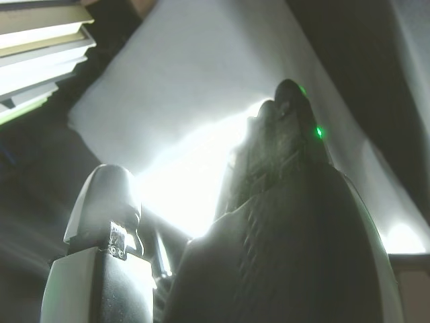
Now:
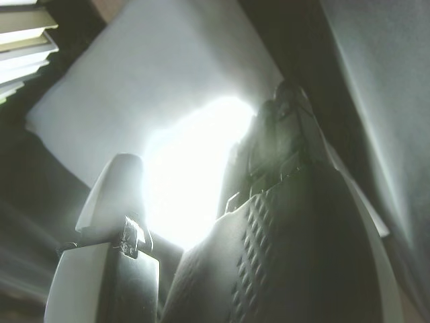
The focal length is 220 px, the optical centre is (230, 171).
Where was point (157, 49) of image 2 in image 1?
[192, 43]
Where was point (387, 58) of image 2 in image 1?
out of view
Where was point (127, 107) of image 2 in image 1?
[161, 105]
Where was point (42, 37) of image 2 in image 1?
[80, 33]
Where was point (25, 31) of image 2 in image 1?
[62, 27]
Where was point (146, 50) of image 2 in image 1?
[181, 45]
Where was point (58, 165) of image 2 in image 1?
[96, 161]
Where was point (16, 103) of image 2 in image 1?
[59, 101]
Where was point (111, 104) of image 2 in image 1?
[146, 102]
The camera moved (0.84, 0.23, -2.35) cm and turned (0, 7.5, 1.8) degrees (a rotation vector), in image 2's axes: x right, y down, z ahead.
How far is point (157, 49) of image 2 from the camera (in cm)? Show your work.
Match in image 1: (192, 43)
Lens distortion: small
With the camera's turn undone = (192, 43) rotated by (0, -7.5, -1.8) degrees = (157, 40)
Shift in y = 40 - 49 = -9 px, too small to triangulate
Depth by eye ≈ 33.1 cm
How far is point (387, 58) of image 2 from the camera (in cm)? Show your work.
Match in image 1: out of view, so can't triangulate
Depth by eye ≈ 19.3 cm
